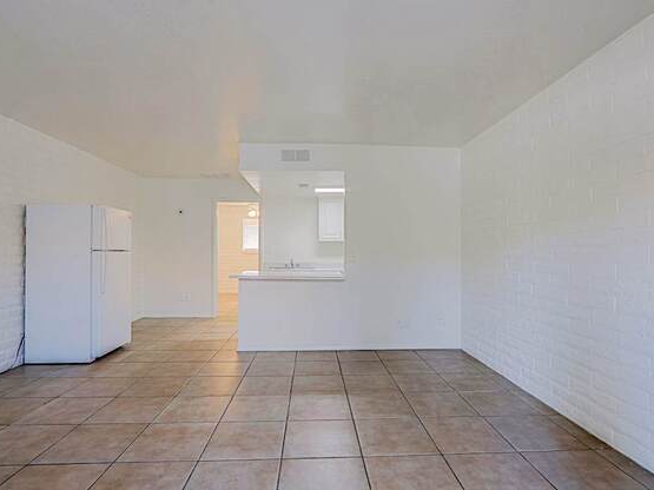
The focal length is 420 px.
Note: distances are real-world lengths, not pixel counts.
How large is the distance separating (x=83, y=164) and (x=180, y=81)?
3.23 meters

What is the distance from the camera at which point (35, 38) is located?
2566mm

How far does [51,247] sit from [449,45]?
4.33m

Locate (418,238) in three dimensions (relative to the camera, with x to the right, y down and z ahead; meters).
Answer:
(1.12, -0.08, 5.01)

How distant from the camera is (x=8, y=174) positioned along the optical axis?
14.2 ft

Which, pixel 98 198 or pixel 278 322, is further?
pixel 98 198

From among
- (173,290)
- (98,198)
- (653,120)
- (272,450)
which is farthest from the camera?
(173,290)

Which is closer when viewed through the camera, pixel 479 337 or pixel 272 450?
pixel 272 450

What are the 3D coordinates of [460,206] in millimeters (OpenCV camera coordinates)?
(1622, -465, 5014)

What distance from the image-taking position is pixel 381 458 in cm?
243

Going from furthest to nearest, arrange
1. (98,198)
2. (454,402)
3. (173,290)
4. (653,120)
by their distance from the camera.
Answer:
(173,290) > (98,198) > (454,402) > (653,120)

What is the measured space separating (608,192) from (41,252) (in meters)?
5.12

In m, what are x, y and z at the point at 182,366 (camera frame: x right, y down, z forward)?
(-1.49, 1.26, 4.43)

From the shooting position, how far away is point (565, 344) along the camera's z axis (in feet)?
9.58

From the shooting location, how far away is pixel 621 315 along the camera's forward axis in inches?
93.3

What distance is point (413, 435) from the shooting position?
8.90ft

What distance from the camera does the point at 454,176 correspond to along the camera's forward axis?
5030 mm

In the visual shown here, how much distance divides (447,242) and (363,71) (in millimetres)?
2703

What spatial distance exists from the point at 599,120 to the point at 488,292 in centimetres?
211

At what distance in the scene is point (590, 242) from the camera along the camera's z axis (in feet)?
8.66

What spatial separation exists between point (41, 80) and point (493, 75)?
130 inches

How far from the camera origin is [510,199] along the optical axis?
3.76 metres

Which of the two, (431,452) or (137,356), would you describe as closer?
(431,452)
